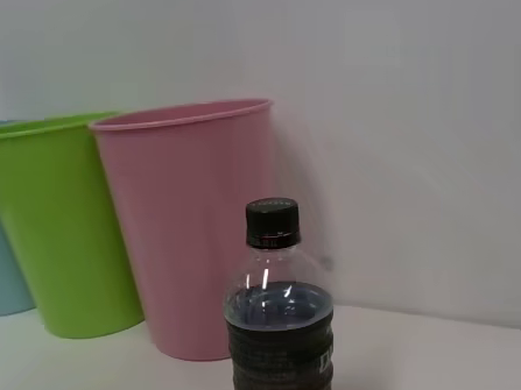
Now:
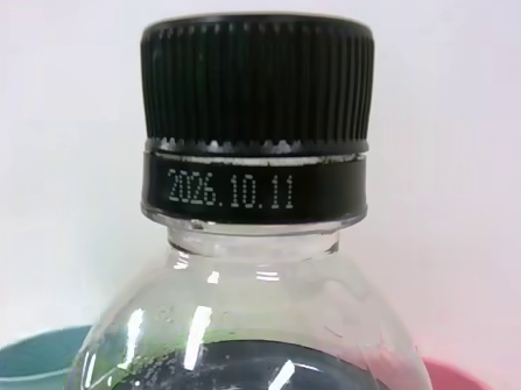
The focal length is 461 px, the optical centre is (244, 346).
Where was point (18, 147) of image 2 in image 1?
out of view
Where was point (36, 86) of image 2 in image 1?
out of view
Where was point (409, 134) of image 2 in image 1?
out of view
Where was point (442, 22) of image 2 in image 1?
out of view
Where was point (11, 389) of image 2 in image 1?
out of view
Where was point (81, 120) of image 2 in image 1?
out of view
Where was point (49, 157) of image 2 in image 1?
out of view
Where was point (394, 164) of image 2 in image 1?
out of view
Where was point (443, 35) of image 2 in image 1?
out of view
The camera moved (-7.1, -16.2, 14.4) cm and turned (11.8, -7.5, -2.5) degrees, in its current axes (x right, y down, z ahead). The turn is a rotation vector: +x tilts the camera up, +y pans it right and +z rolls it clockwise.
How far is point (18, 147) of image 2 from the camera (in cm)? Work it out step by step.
Match in image 1: out of view, so can't triangulate
Estimated depth ≈ 57.4 cm
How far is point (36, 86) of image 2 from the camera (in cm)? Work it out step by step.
Match in image 1: out of view, so can't triangulate
Estimated depth ≈ 51.9 cm
